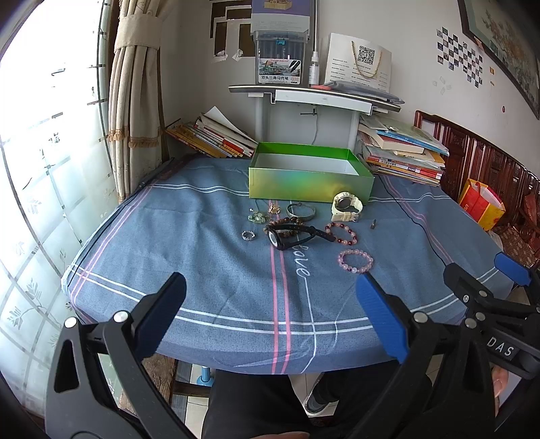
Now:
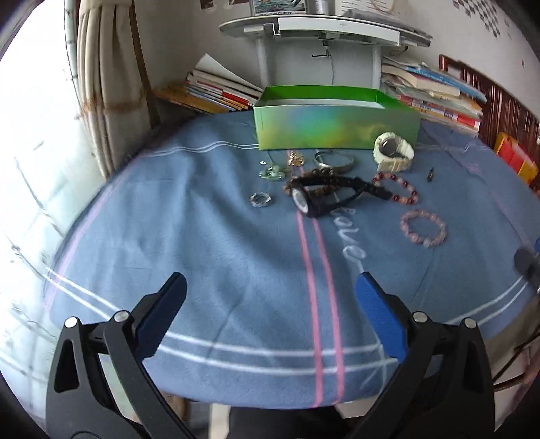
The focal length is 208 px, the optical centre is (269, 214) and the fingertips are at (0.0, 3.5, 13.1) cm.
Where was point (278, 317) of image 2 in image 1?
[255, 303]
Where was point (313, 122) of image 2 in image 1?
[291, 182]
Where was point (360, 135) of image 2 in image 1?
[325, 192]
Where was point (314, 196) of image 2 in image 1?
[283, 236]
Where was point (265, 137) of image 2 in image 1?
[254, 189]
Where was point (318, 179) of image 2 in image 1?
[285, 226]
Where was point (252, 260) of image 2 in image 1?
[241, 271]
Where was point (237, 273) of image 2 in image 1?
[232, 278]
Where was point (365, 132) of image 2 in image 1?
[328, 190]
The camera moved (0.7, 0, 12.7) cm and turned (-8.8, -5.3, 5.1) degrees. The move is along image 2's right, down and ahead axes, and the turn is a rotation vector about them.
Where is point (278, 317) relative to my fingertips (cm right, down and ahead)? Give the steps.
Match in image 1: (255, 303)
Lens distortion: small
Without the rotation = (255, 303) rotated by (8.8, 5.3, -5.1) degrees = (281, 267)
Shift in y = 267 - 317 = -50 px
Pixels from centre = 267 - 214 = 53 px
Depth = (focal length * move down - pixels from centre * move ahead) / shift = (208 * 0 - 53 * 12.7) / (-50) = (0 - 673.1) / (-50) = -673.1 / (-50) = 13.5 cm
Right of the camera ≈ 0.6 cm
Down from the camera ≈ 7.3 cm
Offset = (right, down, depth) - fingertips = (0.6, 7.3, 13.5) - (0.0, 3.5, 13.1) = (0.6, 3.8, 0.4) cm
Between the fingers? no
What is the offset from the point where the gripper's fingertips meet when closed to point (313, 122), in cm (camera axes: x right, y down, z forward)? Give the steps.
Match in image 1: (291, 182)
Lens distortion: too large to triangulate
Estimated depth ≈ 28.3 cm
Right of the camera ≈ 6.5 cm
Down from the camera ≈ -13.7 cm
Offset = (right, down, depth) - fingertips = (6.5, -13.7, 28.3) - (0.0, 3.5, 13.1) = (6.5, -17.2, 15.2) cm
Between the fingers? no
